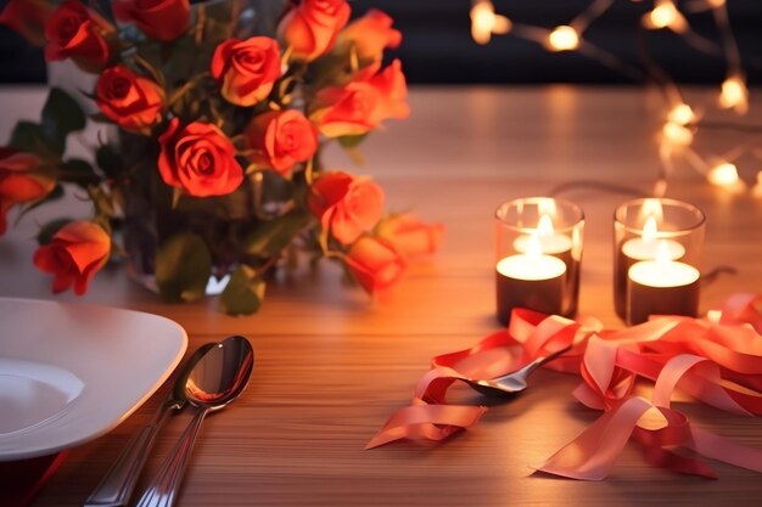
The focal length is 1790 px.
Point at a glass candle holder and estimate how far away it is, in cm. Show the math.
Position in the image: (538, 255)
Edge pixels: (534, 309), (542, 197)
Size in the image = sqrt((542 - 534)**2 + (309 - 197)**2) = 112 px
True size ~ 6.9 cm
Depth = focal length * true size / size in the image = 1790 * 6.9 / 112 = 110.3 cm
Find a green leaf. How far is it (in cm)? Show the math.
Position in the image: (183, 268)
Edge pixels: (178, 302), (188, 232)
Size in the image = sqrt((188 - 178)**2 + (302 - 232)**2) = 71 px
True size ~ 4.3 cm
Depth = focal length * true size / size in the image = 1790 * 4.3 / 71 = 108.4 cm
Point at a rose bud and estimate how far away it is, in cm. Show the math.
Position in the image: (362, 102)
Edge pixels: (315, 123), (405, 84)
Size in the image = sqrt((405 - 315)**2 + (123 - 84)**2) = 98 px
True size ~ 6.0 cm
Depth = focal length * true size / size in the image = 1790 * 6.0 / 98 = 109.6 cm
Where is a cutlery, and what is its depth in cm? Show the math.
Position in the image: (513, 377)
Edge pixels: (478, 390), (571, 347)
Size in the image = sqrt((571 - 478)**2 + (390 - 347)**2) = 102 px
True size ~ 5.7 cm
Depth = focal length * true size / size in the image = 1790 * 5.7 / 102 = 100.0 cm
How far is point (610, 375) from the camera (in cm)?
99.7
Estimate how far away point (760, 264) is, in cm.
116.9
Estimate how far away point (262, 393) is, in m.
1.02
